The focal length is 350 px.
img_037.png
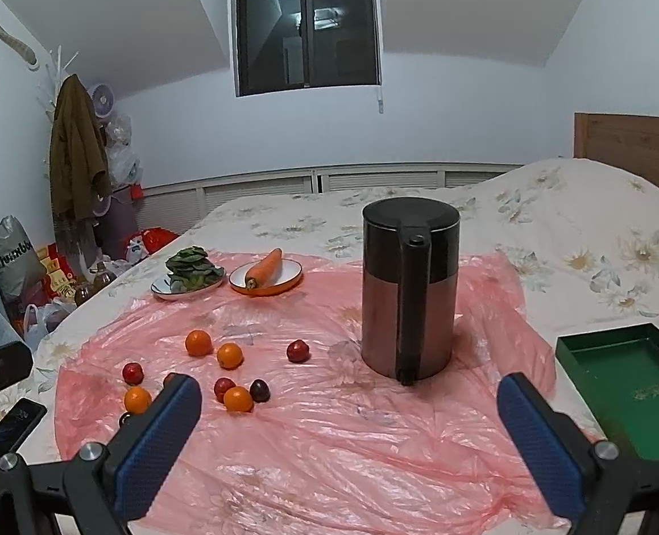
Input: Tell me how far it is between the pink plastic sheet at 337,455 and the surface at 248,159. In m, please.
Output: 2.15 metres
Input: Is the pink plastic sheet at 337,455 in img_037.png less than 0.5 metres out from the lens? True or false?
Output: True
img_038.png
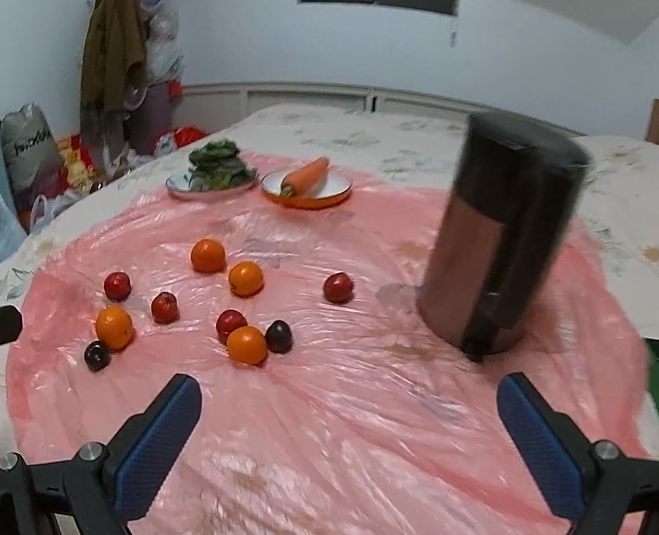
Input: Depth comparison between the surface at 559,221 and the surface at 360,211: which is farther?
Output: The surface at 360,211
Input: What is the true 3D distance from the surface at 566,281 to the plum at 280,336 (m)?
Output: 0.36 metres
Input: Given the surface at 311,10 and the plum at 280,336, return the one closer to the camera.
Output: The plum at 280,336
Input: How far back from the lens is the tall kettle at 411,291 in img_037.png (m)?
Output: 0.37 metres
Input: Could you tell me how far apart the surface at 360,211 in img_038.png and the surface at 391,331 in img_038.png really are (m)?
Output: 0.29 metres
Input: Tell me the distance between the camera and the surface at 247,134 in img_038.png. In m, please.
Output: 1.05 metres
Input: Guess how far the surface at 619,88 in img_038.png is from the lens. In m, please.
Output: 1.41 metres
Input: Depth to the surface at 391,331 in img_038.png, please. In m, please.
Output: 0.35 metres
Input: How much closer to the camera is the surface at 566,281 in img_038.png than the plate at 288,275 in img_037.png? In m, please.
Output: 0.42 metres
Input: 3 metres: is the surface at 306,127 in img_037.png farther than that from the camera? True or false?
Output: False
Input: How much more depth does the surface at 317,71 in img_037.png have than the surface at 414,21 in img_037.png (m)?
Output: 0.40 metres
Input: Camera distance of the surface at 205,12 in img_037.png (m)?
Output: 1.45 metres
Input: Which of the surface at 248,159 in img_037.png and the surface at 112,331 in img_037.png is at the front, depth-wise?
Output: The surface at 112,331 in img_037.png
